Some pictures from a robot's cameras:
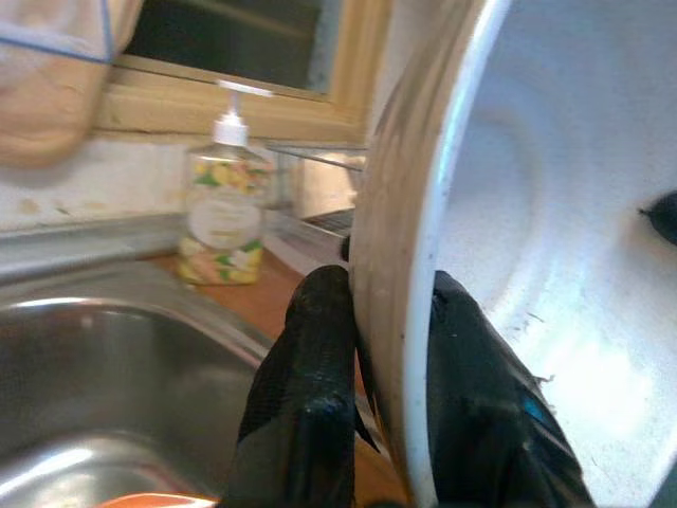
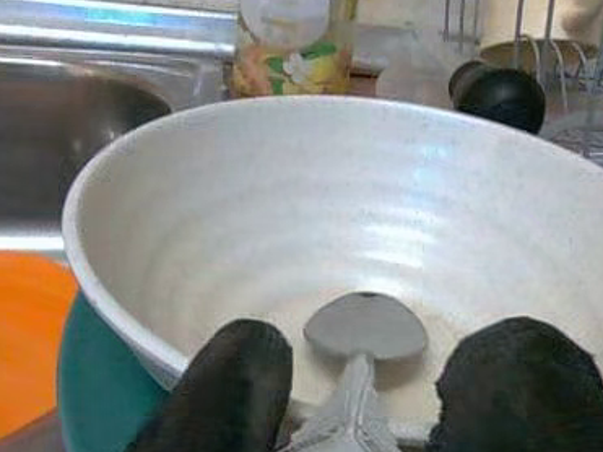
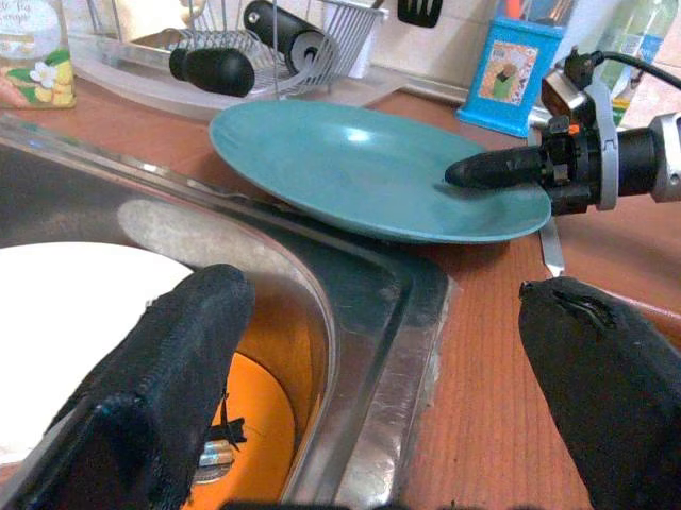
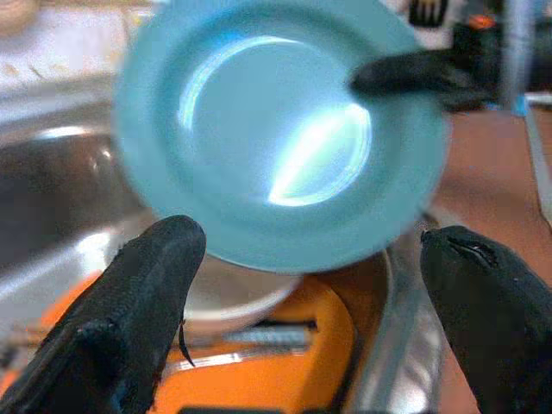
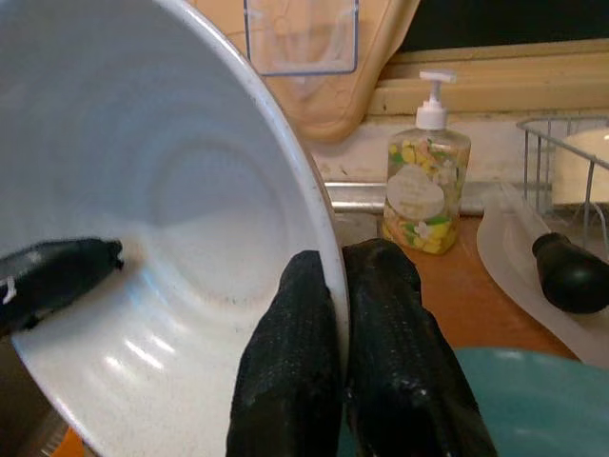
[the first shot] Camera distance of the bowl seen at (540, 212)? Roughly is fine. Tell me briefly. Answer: Estimated at 15cm.
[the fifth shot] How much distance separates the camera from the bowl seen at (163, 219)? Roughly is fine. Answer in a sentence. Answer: The camera is 17cm from the bowl seen at (163, 219).
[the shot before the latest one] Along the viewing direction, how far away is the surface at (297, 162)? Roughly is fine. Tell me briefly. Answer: 25cm from the camera.
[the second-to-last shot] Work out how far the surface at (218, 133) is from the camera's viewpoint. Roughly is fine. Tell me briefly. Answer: Roughly 25cm from the viewpoint.
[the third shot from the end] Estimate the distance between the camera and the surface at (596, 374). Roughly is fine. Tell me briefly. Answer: Approximately 7cm.
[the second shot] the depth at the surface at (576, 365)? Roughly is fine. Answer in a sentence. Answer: It's roughly 8cm from the lens.
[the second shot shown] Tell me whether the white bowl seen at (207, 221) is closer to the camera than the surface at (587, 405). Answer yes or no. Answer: No.
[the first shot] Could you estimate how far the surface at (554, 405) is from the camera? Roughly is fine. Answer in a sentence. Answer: It's roughly 15cm from the lens.
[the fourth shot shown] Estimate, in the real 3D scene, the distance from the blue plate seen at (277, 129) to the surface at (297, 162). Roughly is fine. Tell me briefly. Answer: Close to 3cm.
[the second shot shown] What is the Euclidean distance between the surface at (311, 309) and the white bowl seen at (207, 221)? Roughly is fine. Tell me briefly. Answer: Around 5cm.
